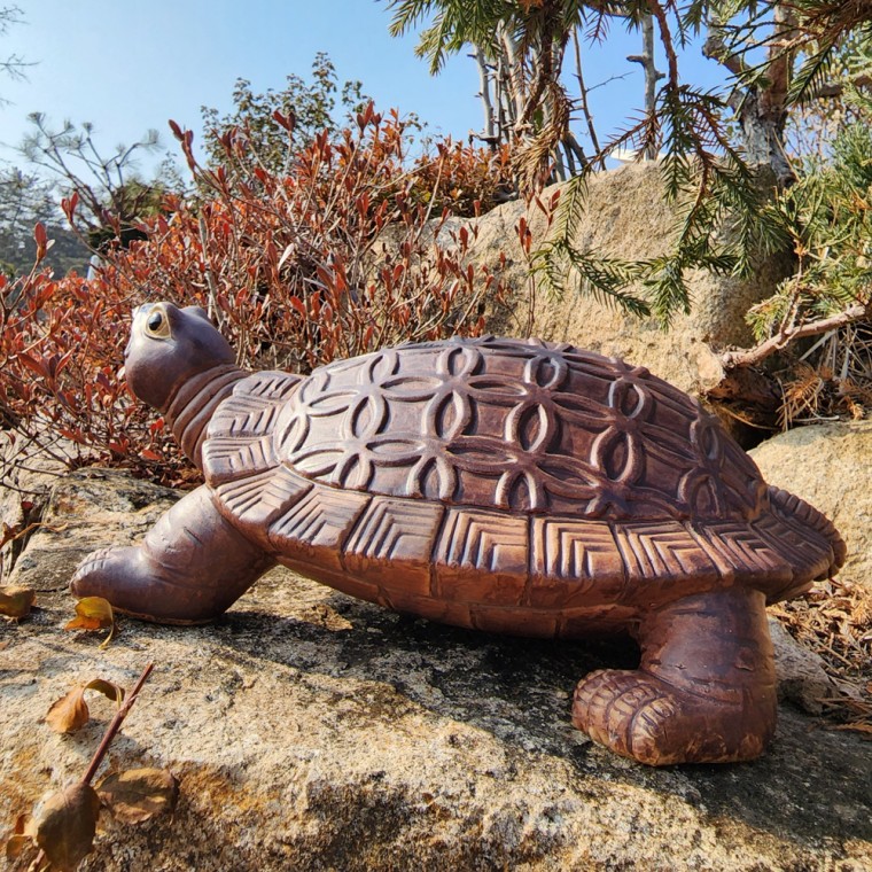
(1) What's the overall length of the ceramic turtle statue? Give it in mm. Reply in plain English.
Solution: I'd put the ceramic turtle statue at 360 mm.
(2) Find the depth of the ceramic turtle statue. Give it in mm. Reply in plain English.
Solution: Around 465 mm.
